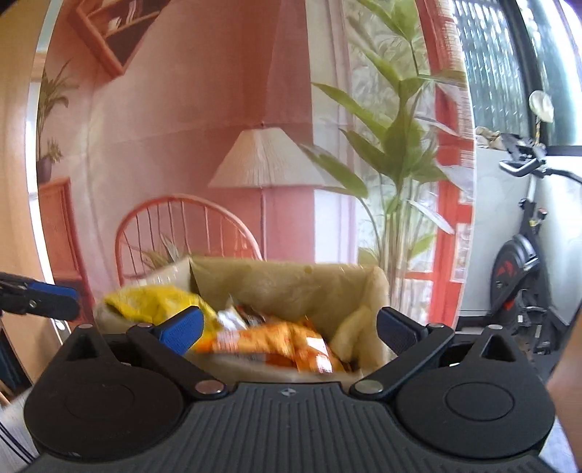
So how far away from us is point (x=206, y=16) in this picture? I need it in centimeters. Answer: 43.9 cm
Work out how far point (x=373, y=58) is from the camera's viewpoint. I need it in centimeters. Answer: 45.6 cm
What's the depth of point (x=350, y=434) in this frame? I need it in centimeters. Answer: 4.1 cm
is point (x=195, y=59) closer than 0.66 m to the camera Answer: yes
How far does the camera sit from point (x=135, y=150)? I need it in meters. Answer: 0.530 m
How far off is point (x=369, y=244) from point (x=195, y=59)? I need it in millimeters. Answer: 558 mm
